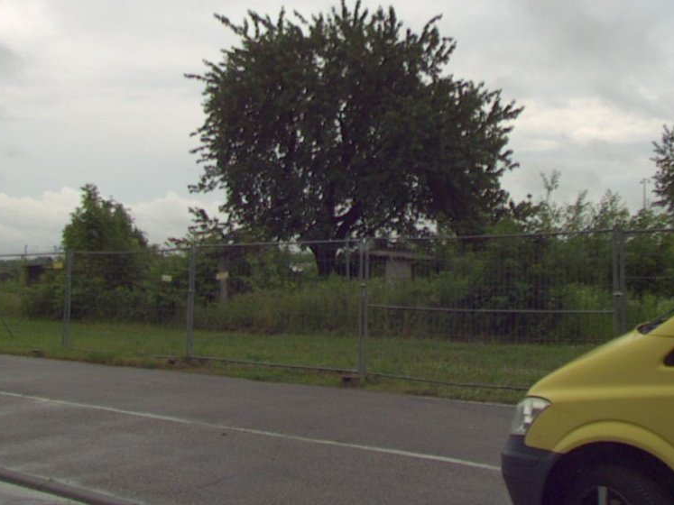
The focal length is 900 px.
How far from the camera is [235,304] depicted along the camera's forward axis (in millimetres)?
23865

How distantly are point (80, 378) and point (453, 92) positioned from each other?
71.3ft

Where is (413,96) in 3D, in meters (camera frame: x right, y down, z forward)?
(2.67, -5.37, 32.19)

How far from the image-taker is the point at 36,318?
29.9m

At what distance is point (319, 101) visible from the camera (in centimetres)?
3155

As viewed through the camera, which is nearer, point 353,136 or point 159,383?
point 159,383

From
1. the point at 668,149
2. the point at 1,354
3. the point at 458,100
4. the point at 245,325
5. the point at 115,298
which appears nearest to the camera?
the point at 1,354

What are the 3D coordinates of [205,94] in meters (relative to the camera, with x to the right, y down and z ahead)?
(-5.01, -5.82, 33.78)

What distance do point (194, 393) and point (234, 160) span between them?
80.9ft

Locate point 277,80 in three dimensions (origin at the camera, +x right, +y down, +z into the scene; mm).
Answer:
(-2160, -5960, 32075)

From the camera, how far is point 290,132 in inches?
1373

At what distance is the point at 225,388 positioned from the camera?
39.4 ft

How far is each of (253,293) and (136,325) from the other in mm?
4348

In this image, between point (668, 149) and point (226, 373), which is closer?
point (226, 373)

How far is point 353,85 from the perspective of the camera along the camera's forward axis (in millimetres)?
31733

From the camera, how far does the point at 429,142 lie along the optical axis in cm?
3160

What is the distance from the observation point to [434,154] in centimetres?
3109

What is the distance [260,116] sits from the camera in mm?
35353

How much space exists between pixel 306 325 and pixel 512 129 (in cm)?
1484

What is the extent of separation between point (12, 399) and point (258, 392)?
3.10 meters

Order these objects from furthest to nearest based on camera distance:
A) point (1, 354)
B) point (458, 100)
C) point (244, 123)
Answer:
point (458, 100) → point (244, 123) → point (1, 354)

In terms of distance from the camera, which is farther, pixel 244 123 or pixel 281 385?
pixel 244 123

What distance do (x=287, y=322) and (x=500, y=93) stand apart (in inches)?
569
